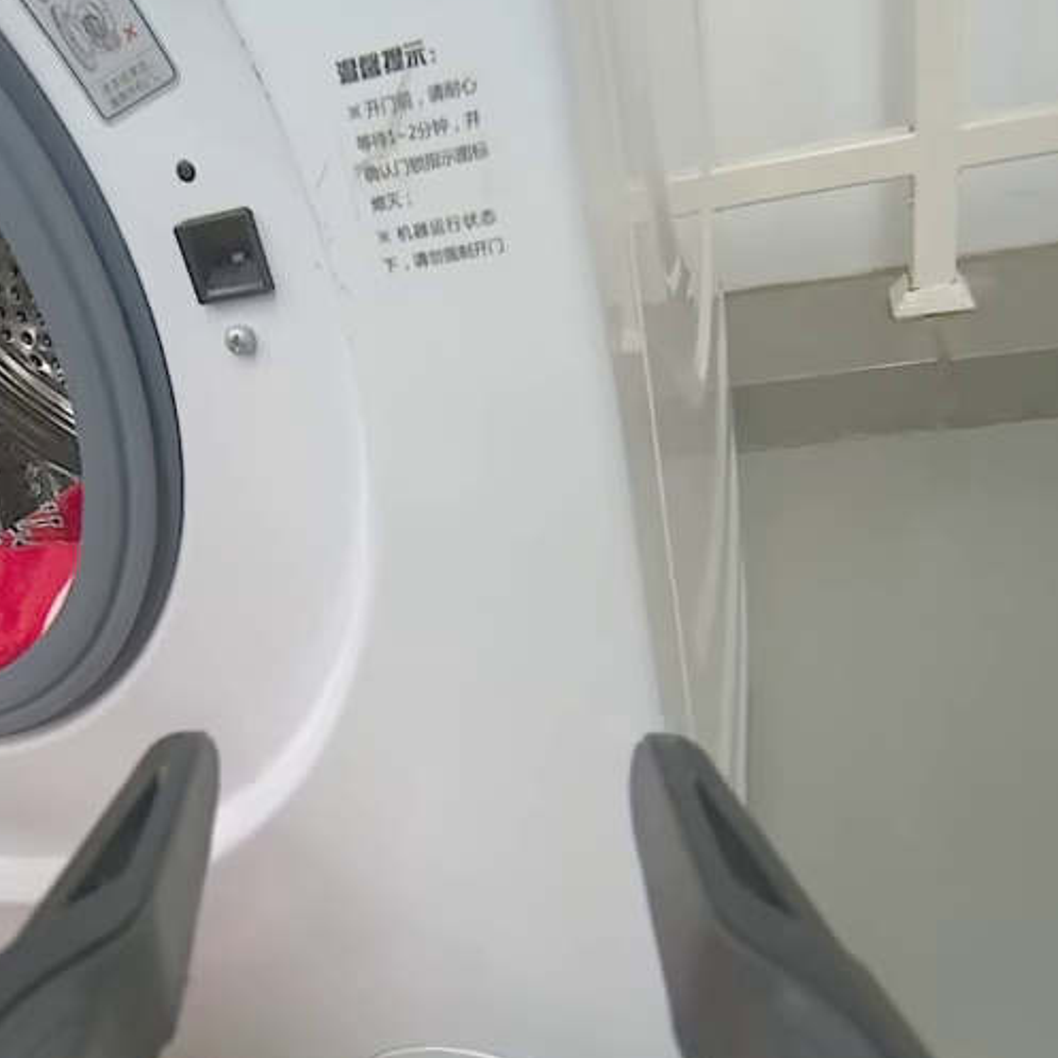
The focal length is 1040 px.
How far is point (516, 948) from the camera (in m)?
0.36
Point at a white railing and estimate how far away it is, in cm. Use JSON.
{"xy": [775, 173], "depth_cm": 86.4}
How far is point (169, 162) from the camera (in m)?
0.25
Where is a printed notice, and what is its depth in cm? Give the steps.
Position in the image: (416, 120)
Endpoints: (402, 42), (440, 269)
Apparent span = √((440 - 402)² + (269 - 42)²) = 230 px
Physical span ≈ 4.5 cm
Depth = focal length · physical span / apparent span = 1040 · 4.5 / 230 = 20.3 cm
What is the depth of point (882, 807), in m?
0.60
